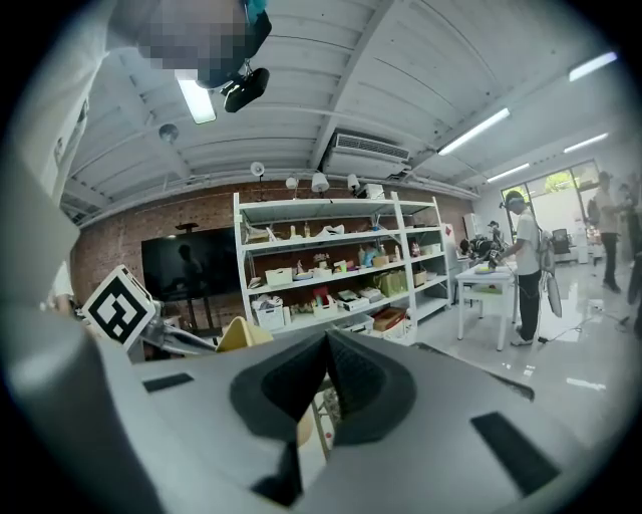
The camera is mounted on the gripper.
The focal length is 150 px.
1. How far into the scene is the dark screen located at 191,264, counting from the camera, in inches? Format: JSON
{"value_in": 52.0}
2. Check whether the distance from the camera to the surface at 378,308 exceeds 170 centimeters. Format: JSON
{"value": true}
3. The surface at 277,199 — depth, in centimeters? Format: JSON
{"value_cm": 210.4}
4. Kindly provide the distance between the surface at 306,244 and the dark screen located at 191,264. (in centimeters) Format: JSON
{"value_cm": 140.8}
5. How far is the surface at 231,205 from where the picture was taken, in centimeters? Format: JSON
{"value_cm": 191.7}
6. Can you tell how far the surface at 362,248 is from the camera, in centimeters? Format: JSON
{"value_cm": 238.8}
